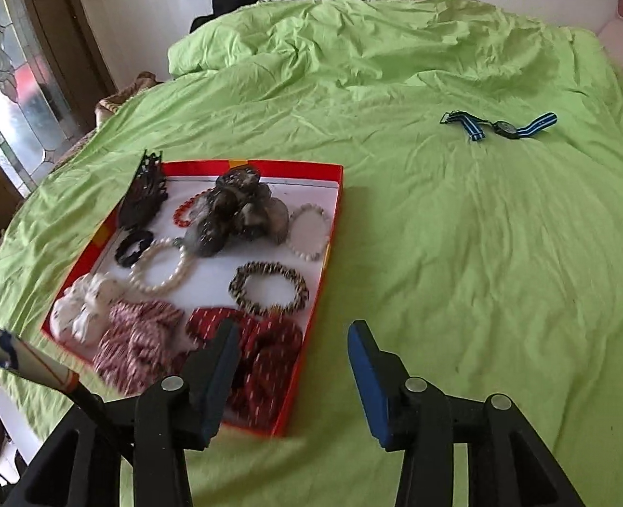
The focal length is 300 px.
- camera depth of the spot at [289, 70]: 48.8 centimetres.
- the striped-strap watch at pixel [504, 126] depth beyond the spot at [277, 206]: 11.8 centimetres.
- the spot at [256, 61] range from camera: 48.3 centimetres.
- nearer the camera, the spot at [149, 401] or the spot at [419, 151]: The spot at [149, 401].
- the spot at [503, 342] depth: 19.4 centimetres.
